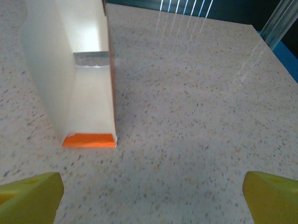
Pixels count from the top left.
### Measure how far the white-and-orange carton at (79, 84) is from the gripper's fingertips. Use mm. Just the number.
183

